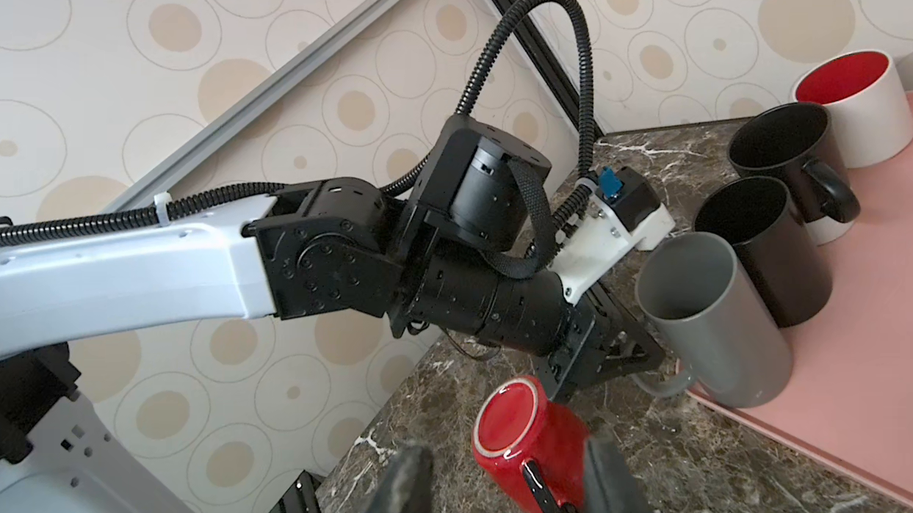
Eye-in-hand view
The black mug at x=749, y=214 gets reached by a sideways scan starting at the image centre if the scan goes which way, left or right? Right
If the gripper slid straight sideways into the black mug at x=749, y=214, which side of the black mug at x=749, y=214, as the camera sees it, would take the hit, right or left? Left
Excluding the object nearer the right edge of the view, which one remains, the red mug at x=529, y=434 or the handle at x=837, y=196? The red mug
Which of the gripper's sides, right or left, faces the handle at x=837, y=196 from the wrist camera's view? Right
